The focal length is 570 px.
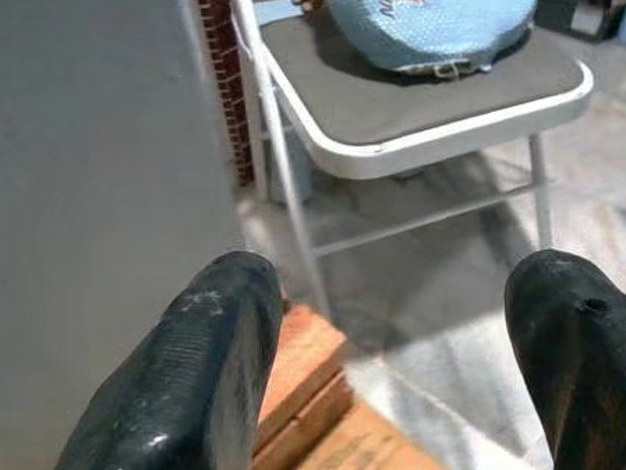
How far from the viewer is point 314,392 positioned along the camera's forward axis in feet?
2.355

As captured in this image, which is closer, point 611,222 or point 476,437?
point 476,437

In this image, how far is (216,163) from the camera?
46.6cm

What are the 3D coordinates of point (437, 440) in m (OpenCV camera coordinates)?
(0.180, 0.298, 0.800)

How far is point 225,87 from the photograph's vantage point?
101.3cm

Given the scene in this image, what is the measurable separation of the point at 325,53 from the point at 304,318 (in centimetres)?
34.6

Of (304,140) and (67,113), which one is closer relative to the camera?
(67,113)

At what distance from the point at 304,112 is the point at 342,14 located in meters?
0.127

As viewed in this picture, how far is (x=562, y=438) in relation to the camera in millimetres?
78

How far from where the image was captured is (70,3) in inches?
12.59

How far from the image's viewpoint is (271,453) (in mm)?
708

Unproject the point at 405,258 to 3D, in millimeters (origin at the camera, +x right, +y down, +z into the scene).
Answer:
(166, 43, 1013)

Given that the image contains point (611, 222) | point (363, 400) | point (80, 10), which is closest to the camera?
point (80, 10)

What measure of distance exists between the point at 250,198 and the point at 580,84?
0.655m

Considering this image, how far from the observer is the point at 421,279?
98.0 cm

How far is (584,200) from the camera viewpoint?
1.097 meters

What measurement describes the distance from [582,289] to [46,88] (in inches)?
12.90

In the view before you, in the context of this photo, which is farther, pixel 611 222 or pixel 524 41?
pixel 611 222

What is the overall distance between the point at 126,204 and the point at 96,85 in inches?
3.54

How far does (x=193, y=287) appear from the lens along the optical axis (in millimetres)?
81

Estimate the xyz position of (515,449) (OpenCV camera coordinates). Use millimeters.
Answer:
(291, 310, 783)

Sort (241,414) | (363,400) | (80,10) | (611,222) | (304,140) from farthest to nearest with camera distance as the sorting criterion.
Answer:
(611,222) → (363,400) → (304,140) → (80,10) → (241,414)

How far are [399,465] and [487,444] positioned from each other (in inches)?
5.26
